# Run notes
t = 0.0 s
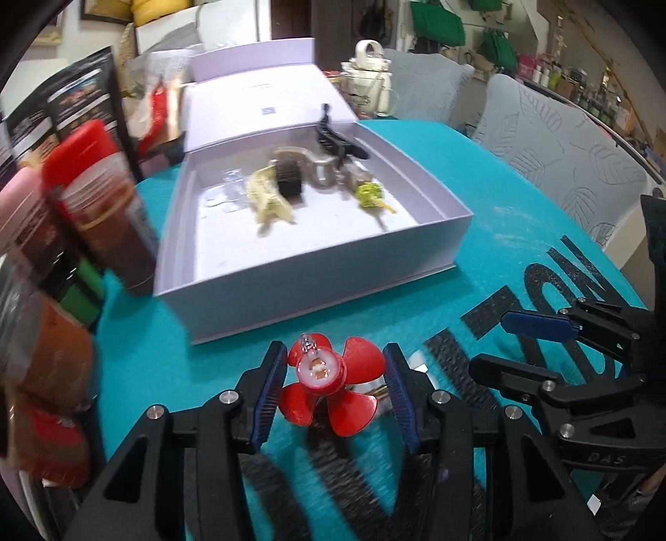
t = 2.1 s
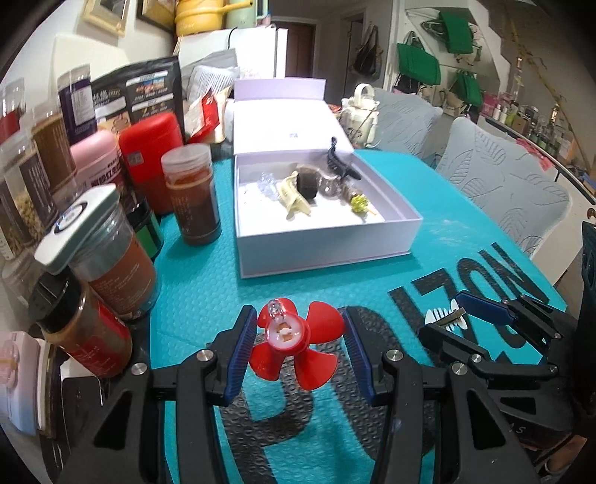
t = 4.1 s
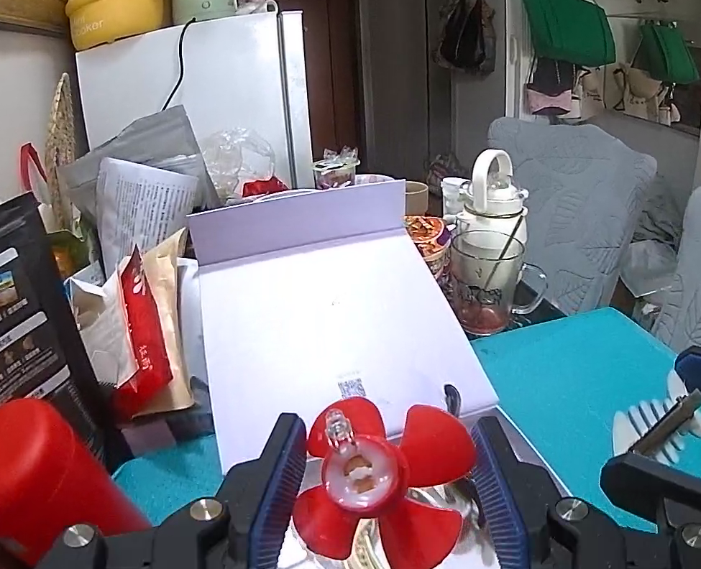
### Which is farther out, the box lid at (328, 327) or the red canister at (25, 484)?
The box lid

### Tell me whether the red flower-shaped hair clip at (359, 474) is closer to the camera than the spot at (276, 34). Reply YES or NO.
YES

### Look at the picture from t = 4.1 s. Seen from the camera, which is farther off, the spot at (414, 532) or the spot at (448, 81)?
The spot at (448, 81)

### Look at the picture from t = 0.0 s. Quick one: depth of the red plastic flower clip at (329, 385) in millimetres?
Around 91 millimeters

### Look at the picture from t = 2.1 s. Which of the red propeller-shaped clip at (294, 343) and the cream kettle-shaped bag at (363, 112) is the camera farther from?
The cream kettle-shaped bag

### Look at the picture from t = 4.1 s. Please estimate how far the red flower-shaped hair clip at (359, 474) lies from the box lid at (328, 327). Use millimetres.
Around 290 millimeters

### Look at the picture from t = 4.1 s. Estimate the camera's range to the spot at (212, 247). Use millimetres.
Around 424 millimeters

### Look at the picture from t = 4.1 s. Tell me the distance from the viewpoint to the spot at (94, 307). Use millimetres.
Around 371 millimeters

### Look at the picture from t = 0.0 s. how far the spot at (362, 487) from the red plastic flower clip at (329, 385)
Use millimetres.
Around 82 millimeters

